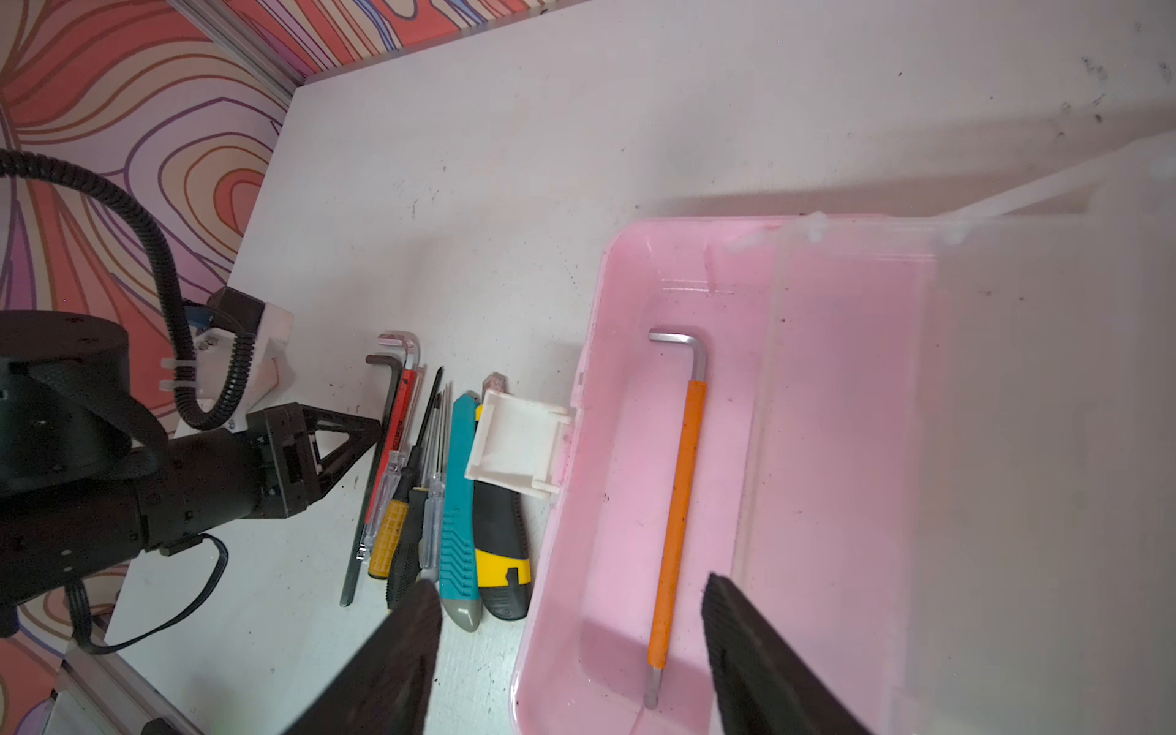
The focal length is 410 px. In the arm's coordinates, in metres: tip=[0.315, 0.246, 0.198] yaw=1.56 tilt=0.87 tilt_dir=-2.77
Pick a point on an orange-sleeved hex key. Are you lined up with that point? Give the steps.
Orange-sleeved hex key: at (677, 509)
Spot straight below the gripper: (679, 544)
Gap right in the image: about 0.001 m
Gap up in the image: about 0.018 m
Image right, in the arm's axes = (cos(yaw), sin(yaw)) = (cos(1.56), sin(1.56)) = (0.011, 1.000)
Image up, in the arm's axes = (-sin(yaw), cos(yaw)) = (-1.000, 0.011)
Move = gap right * image right + gap up * image up = 0.001 * (0.011, 1.000) + 0.018 * (-1.000, 0.011) = (-0.018, 0.001) m
New position = tip + move = (0.315, 0.246) + (-0.018, 0.001) = (0.297, 0.247) m
Length of the move = sqrt((-0.018)^2 + 0.001^2) = 0.018 m
Lined up (within 0.02 m)? 0.018 < 0.02, so yes
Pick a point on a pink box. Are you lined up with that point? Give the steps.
Pink box: at (572, 509)
Spot straight below the gripper: (679, 544)
Gap right in the image: about -0.050 m
Gap up in the image: about 0.018 m
Image right, in the arm's axes = (cos(yaw), sin(yaw)) = (cos(1.56), sin(1.56)) = (0.011, 1.000)
Image up, in the arm's axes = (-sin(yaw), cos(yaw)) = (-1.000, 0.011)
Move = gap right * image right + gap up * image up = -0.050 * (0.011, 1.000) + 0.018 * (-1.000, 0.011) = (-0.019, -0.050) m
New position = tip + move = (0.315, 0.246) + (-0.019, -0.050) = (0.296, 0.196) m
Length of the move = sqrt((-0.019)^2 + (-0.050)^2) = 0.053 m
Lined up (within 0.02 m)? 0.053 >= 0.02, so no
